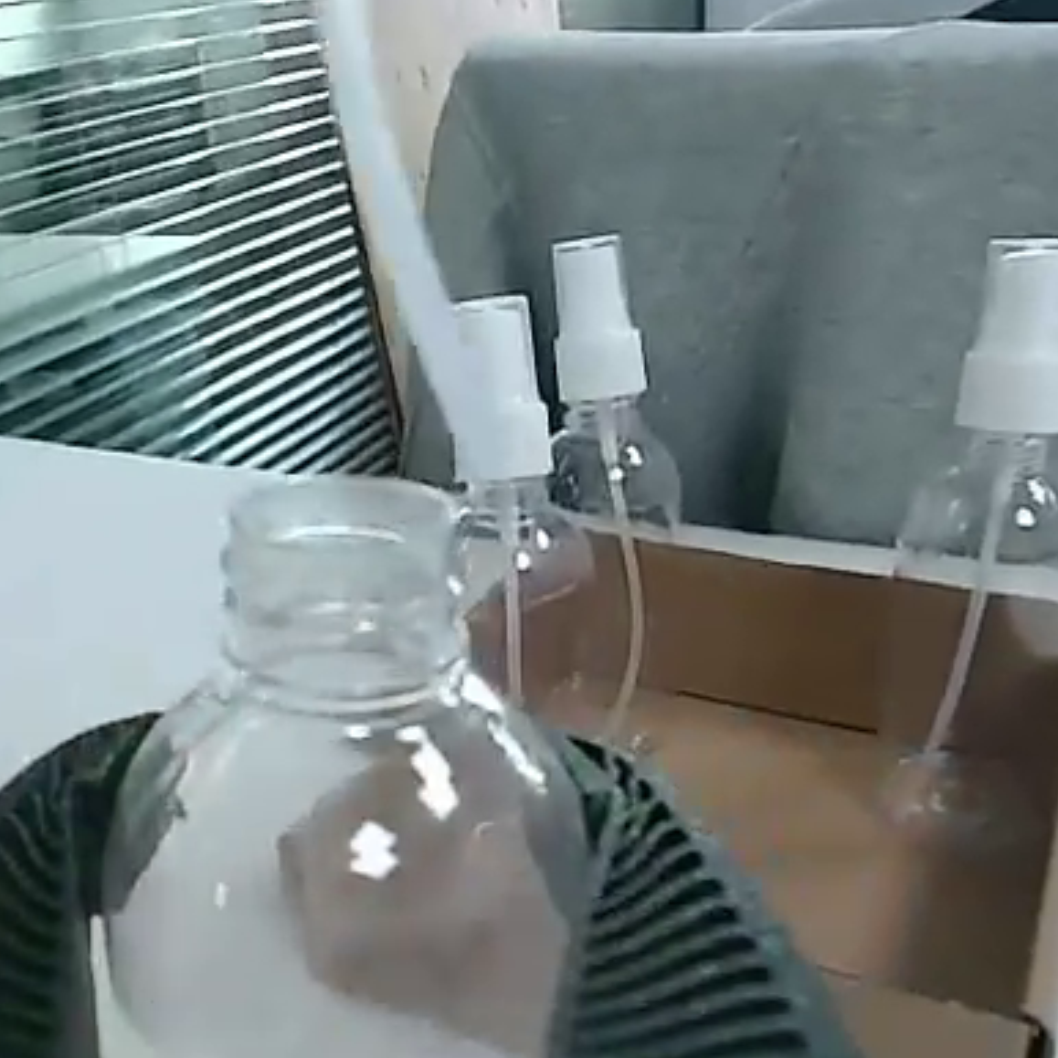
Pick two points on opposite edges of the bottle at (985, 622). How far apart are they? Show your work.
Real size ≈ 16.2 cm
Endpoints: (959, 837), (1034, 239)
Size in pixels = √((1034 − 959)² + (837 − 239)²) = 603 px
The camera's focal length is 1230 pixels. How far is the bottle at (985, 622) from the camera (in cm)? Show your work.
Depth = focal length × real size / size in pixels = 1230 × 16.2 / 603 = 33.0 cm
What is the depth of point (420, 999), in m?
0.10
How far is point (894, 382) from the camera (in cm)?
48.8
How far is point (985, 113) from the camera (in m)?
0.43
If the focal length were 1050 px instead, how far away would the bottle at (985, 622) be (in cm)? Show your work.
Depth = focal length × real size / size in pixels = 1050 × 16.2 / 603 = 28.2 cm
